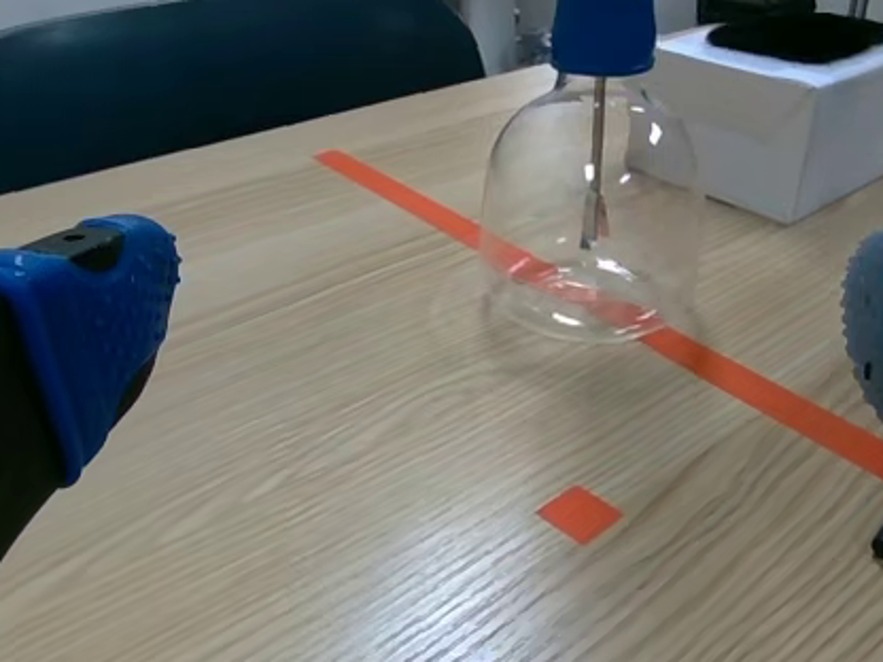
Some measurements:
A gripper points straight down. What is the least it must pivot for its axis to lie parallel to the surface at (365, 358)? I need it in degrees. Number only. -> 90
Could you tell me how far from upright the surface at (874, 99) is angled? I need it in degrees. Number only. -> 0
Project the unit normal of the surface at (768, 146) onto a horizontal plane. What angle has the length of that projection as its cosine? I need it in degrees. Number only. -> 2
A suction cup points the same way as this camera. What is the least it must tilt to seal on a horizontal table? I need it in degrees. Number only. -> 58
